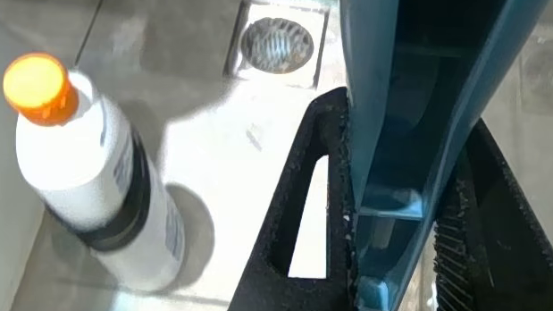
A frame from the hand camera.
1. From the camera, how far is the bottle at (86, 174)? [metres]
0.338 metres.
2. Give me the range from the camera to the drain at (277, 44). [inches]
25.3 inches.
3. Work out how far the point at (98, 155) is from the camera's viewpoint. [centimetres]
34.0 centimetres.
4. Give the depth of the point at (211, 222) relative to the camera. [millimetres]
552 millimetres.
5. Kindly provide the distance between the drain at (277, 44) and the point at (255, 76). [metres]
0.050 metres.
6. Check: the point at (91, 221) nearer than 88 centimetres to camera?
Yes.
